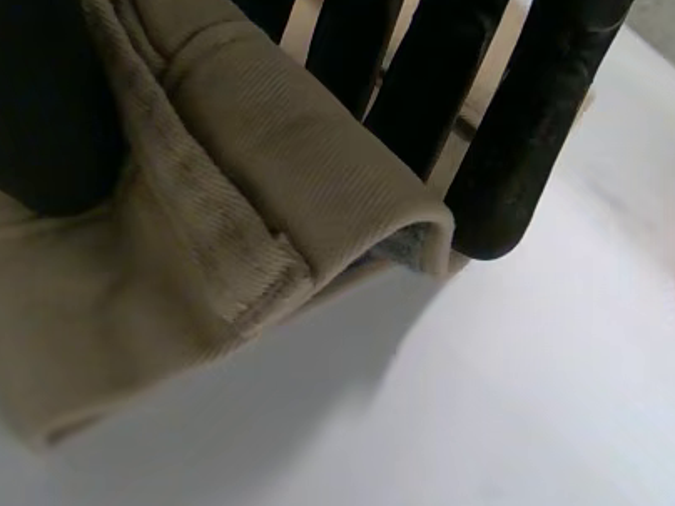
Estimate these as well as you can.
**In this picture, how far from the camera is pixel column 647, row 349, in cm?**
It's about 23.5cm away.

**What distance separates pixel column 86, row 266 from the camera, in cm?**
10.2cm or so.

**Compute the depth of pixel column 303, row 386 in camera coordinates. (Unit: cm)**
About 14.0cm from the camera.

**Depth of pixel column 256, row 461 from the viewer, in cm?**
Approximately 12.3cm.

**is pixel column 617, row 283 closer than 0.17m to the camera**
No

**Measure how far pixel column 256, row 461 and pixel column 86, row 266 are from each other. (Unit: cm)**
Around 4.9cm, point to point.

